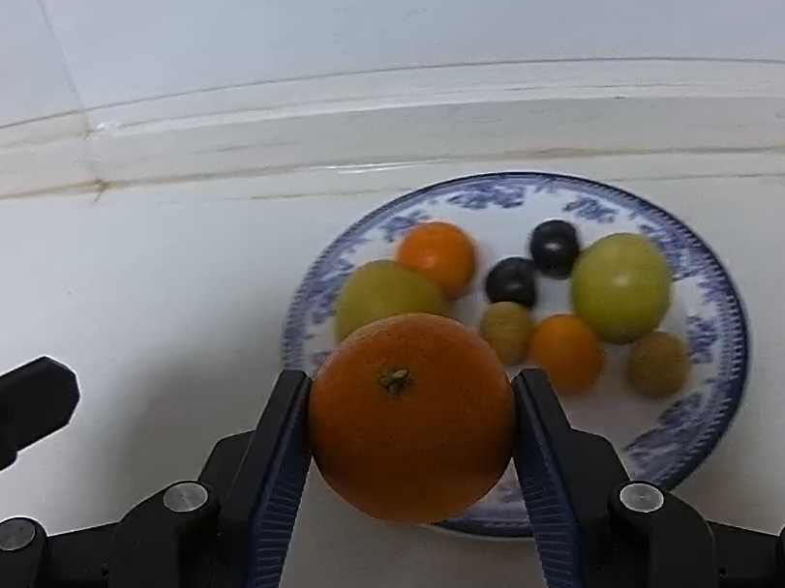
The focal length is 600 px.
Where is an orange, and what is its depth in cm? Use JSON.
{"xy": [410, 416], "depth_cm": 9.3}
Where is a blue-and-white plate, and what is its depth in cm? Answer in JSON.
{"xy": [663, 438], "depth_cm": 21.0}
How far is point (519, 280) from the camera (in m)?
0.273
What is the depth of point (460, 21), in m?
0.346
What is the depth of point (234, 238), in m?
0.359
